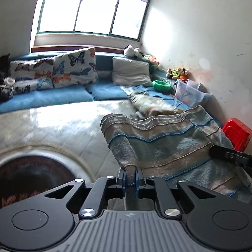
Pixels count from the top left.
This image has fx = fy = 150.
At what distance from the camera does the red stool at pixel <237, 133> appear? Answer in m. The depth is 1.102 m.
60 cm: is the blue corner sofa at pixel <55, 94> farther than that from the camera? Yes.
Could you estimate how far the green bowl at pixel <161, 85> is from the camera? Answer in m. That's 1.862 m.
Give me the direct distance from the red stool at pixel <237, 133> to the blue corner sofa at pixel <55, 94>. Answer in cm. approx 183.7 cm
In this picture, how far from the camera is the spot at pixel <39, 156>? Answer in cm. The depth is 28.4 cm.
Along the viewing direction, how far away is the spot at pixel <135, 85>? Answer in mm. Looks like 1945 mm.
